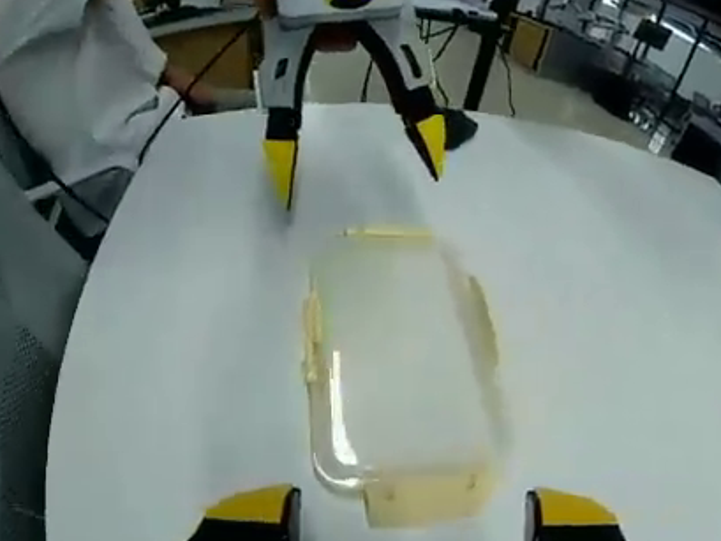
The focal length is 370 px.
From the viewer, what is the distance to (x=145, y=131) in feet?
1.97

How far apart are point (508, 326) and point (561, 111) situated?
351.0 cm

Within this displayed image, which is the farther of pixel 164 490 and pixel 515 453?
pixel 515 453

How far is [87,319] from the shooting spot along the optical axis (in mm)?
216

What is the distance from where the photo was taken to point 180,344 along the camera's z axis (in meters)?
0.21

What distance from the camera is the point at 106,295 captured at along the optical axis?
23.2cm

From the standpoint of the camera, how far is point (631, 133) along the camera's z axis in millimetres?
3020

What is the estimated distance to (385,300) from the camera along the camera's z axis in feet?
0.80

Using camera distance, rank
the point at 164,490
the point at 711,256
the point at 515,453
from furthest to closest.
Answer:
the point at 711,256
the point at 515,453
the point at 164,490

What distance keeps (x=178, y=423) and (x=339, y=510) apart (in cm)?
9.9

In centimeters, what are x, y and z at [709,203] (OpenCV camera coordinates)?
(67.0, -15.9, 47.8)

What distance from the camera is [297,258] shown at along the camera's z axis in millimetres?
267

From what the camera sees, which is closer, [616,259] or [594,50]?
[616,259]

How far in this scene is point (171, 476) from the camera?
0.16m

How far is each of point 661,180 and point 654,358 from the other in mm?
450

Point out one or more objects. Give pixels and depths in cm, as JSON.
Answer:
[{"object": "yellow latches", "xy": [418, 499], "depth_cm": 15.8}]

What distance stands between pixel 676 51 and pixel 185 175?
18.097 feet

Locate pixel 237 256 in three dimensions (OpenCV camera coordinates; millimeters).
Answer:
(-91, -12, 265)
